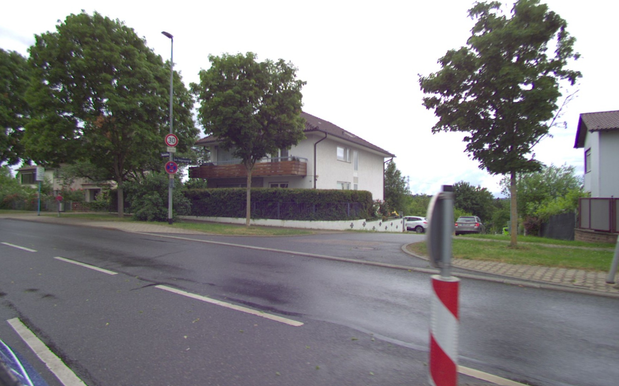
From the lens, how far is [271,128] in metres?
17.8

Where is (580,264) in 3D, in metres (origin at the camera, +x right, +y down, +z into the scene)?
(5.10, 1.32, 6.83)

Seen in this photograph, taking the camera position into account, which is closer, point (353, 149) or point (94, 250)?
point (94, 250)

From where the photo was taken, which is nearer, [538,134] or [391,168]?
[538,134]

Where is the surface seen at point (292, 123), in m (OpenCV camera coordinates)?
(-0.78, -3.01, 15.63)

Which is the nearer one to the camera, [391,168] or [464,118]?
[464,118]

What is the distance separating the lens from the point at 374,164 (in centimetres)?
3521

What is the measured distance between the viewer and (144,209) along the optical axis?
698 inches

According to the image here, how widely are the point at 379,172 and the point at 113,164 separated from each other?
24357mm

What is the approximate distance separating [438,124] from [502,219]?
7140 centimetres

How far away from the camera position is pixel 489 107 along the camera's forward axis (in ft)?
35.3

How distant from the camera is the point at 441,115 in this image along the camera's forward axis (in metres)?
12.5

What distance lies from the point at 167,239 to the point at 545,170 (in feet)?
38.4

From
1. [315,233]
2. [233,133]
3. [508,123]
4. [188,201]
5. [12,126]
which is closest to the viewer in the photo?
[508,123]

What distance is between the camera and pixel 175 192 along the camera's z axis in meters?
18.3

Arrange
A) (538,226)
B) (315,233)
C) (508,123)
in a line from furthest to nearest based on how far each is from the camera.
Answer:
(538,226)
(315,233)
(508,123)

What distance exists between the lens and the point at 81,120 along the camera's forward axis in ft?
66.5

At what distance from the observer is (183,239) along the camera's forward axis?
11.4 metres

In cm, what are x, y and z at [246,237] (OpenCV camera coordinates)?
(-239, 164, 1345)

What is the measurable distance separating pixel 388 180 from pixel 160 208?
30892 mm

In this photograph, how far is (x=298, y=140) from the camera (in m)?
16.9

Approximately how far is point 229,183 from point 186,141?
5915mm

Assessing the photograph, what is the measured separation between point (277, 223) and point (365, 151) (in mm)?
15450
